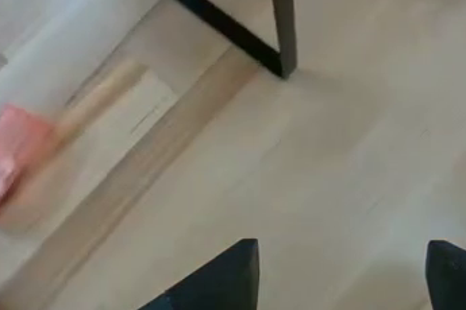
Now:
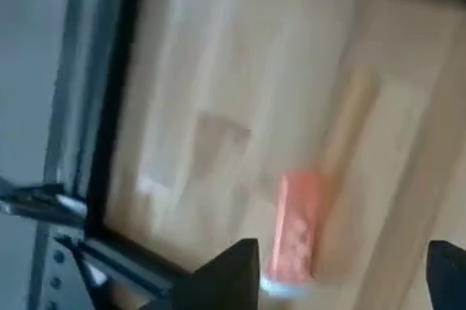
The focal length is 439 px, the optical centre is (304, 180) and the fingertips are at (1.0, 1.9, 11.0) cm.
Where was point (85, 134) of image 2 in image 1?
out of view
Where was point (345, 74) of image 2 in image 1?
[119, 54]
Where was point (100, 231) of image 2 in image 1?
out of view
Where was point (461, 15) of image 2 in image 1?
[226, 50]
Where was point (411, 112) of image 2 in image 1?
[157, 106]
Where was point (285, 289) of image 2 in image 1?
out of view
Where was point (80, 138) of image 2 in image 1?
out of view
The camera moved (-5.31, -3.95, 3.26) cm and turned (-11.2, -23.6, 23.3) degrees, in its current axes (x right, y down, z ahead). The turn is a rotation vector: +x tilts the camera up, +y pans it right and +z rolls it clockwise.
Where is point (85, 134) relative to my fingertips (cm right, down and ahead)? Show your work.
In image 1: out of view, so can't triangulate
Depth: about 29.0 cm
Right of the camera = (x - centre x) * depth / focal length = (85 - 304) * 29.0 / 439 = -14.5 cm
Down from the camera = (y - centre y) * depth / focal length = (134 - 180) * 29.0 / 439 = -3.0 cm
From the fingertips = (right, down, depth) - fingertips = (-14.5, -3.0, 29.0) - (1.0, 1.9, 11.0) = (-15.5, -4.9, 18.0) cm
Between the fingers? no
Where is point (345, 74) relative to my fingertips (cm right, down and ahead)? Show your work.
In image 1: (119, 54)
Lens distortion: small
Corrected for the turn = (119, 54) rotated by (11.2, 23.6, -23.3) degrees = (251, 21)
Parallax in x = 251 - 345 = -94 px
Pixels from centre = 251 - 304 = -53 px
Depth = (focal length * move right - pixels from centre * move ahead) / parallax = (439 * (-5.31) - (-53) * 3.26) / (-94) = (-2331.09 - (-172.78)) / (-94) = -2158.31 / (-94) = 23.0 cm
Right of the camera = (x - centre x) * depth / focal length = (345 - 304) * 23.0 / 439 = 2.1 cm
Down from the camera = (y - centre y) * depth / focal length = (74 - 180) * 23.0 / 439 = -5.6 cm
From the fingertips = (right, down, depth) - fingertips = (2.1, -5.6, 23.0) - (1.0, 1.9, 11.0) = (1.1, -7.5, 12.0) cm
Between the fingers? no
